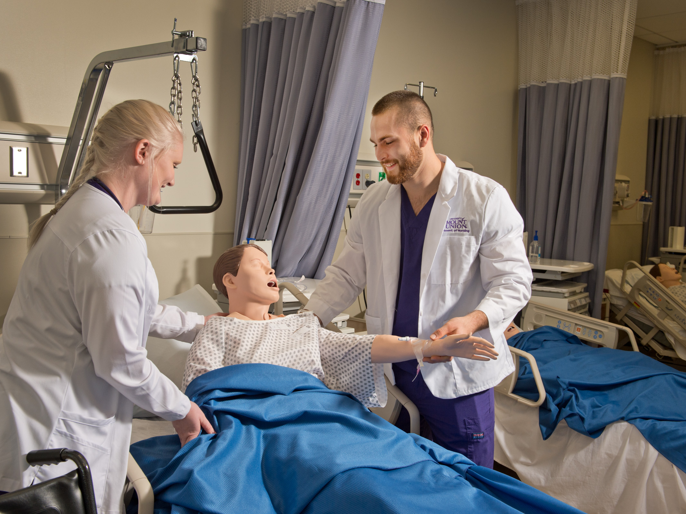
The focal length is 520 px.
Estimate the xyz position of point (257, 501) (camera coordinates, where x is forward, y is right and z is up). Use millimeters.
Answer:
(1240, -204, -583)

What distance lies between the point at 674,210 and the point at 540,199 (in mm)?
2404

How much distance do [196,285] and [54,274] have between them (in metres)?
1.32

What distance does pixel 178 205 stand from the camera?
105 inches

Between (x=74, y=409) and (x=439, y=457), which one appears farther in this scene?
(x=439, y=457)

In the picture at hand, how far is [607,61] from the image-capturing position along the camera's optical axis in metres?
3.98

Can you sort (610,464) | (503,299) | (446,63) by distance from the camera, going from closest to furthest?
1. (503,299)
2. (610,464)
3. (446,63)

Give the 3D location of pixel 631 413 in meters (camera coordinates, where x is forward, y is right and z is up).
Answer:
(2.21, 1.21, -0.66)

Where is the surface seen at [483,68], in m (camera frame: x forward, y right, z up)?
(4.41, 1.17, 1.58)

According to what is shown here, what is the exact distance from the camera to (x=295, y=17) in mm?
2630

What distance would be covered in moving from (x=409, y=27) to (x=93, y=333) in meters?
3.40

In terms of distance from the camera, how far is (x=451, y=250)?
1.81m

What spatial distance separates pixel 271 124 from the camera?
2729 mm

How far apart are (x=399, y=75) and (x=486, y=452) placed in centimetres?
277

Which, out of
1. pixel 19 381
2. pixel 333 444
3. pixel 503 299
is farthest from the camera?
pixel 503 299

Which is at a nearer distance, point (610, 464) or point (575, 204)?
point (610, 464)

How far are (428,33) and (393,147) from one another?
2.49m

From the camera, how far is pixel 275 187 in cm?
267

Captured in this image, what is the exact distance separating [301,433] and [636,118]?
5869 millimetres

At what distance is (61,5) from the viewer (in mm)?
2217

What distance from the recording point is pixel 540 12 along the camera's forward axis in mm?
4400

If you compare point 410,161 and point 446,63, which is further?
point 446,63

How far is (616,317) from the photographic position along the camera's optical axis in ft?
14.0
